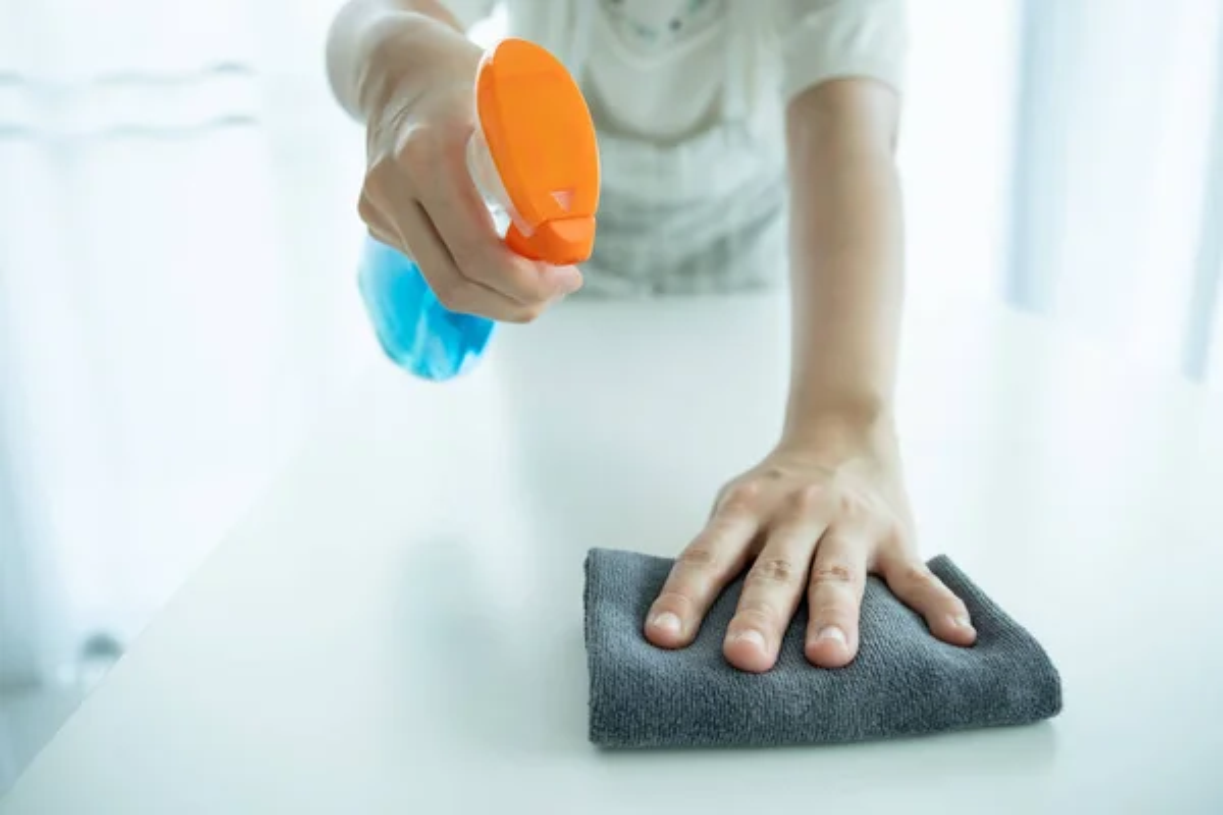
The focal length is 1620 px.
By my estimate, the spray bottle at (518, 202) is eighty centimetres from the camera.
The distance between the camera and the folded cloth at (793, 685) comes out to seventy-nine centimetres.
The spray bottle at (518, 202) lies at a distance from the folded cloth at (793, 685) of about twenty-seven centimetres.
